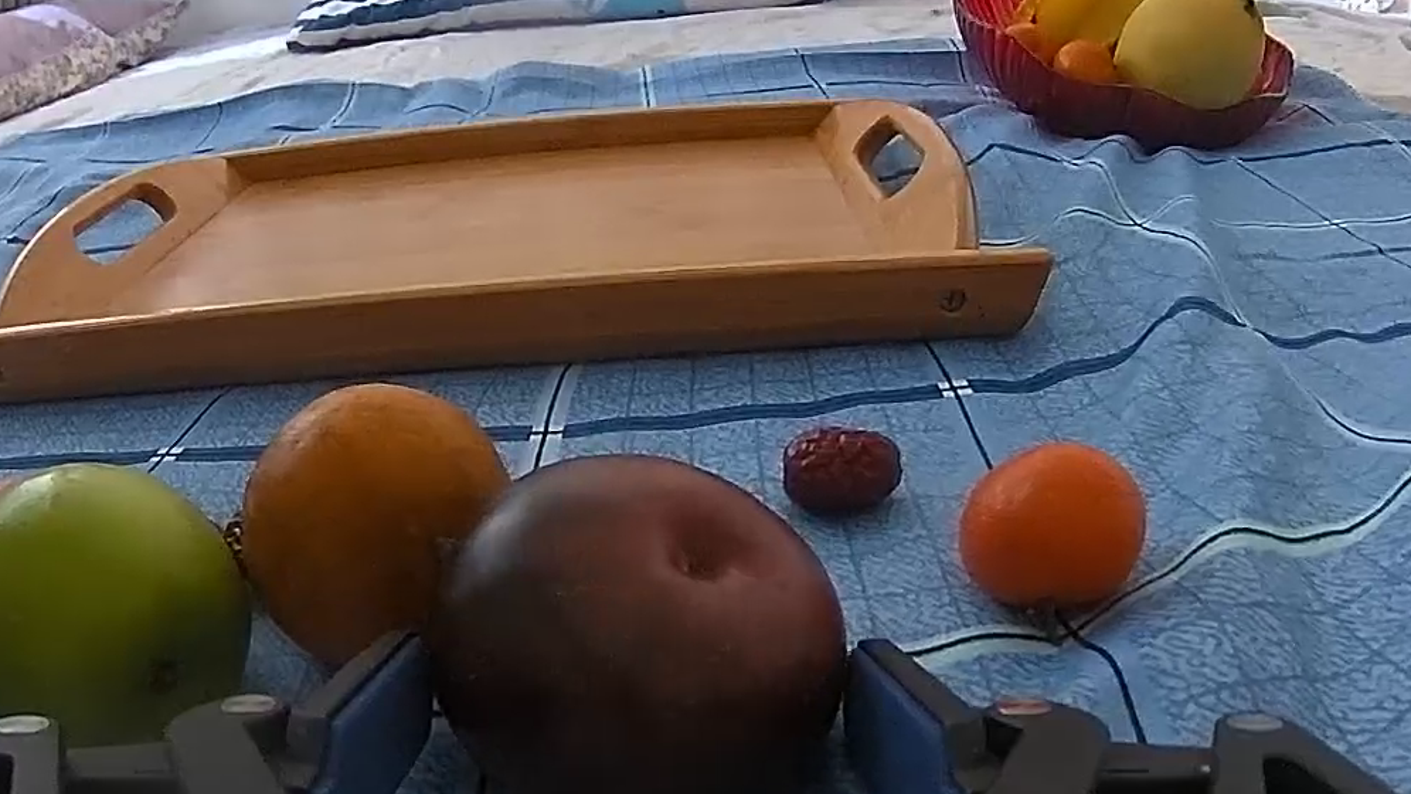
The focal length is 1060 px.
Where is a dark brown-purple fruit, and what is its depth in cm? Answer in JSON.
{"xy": [633, 641], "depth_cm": 11.8}
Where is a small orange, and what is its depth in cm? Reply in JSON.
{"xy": [1058, 519], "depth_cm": 17.0}
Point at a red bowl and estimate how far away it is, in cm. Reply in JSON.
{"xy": [1081, 109], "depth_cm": 50.8}
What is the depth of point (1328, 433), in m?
0.222
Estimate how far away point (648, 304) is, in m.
0.297
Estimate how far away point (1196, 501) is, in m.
0.193
